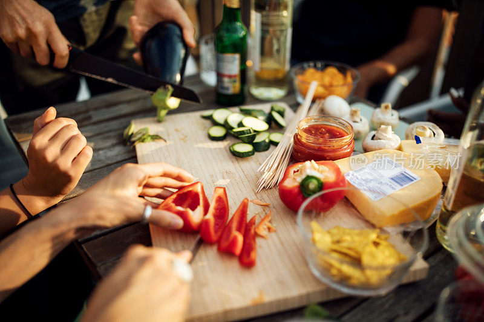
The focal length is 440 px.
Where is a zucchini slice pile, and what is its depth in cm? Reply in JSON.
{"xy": [247, 128], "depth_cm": 69.1}
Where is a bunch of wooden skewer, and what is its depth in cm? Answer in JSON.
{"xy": [286, 144], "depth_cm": 67.5}
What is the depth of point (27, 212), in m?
0.58
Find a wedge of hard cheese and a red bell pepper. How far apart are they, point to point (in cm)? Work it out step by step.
Wedge of hard cheese: pixel (406, 194), depth: about 53.1 cm
Red bell pepper: pixel (311, 186), depth: about 52.8 cm
Offset across the image: about 11.4 cm
Depth offset = 53.1 - 52.8 = 0.3 cm
Total distance = sqrt(offset across the image^2 + depth offset^2) = sqrt(11.4^2 + 0.3^2) = 11.4 cm
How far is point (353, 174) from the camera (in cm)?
56.9
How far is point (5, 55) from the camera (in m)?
0.86
